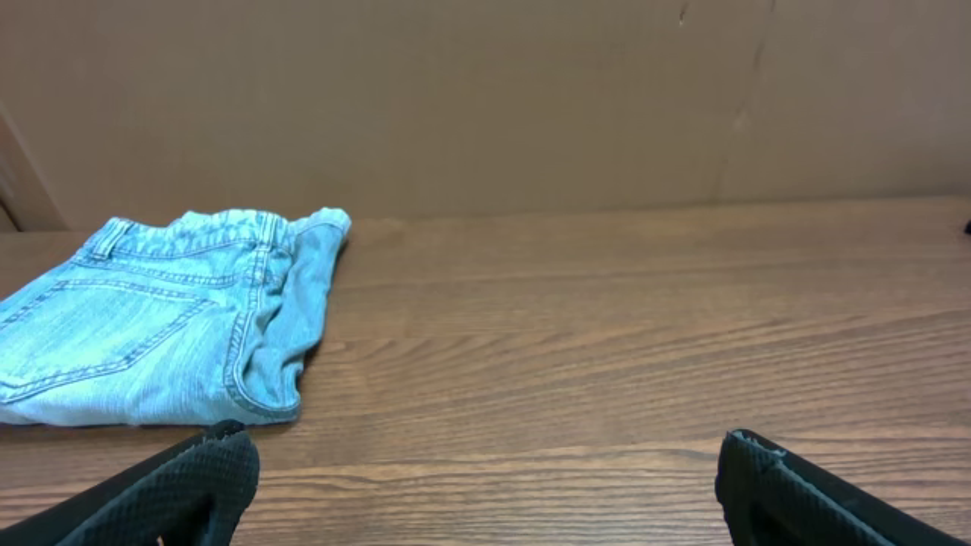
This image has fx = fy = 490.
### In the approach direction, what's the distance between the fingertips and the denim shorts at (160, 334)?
22.2cm

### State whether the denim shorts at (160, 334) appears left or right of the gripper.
left

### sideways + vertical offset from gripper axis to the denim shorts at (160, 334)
23.3cm to the left, then 11.9cm down

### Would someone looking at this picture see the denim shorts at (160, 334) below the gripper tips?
no

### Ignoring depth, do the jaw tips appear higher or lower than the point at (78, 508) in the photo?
higher

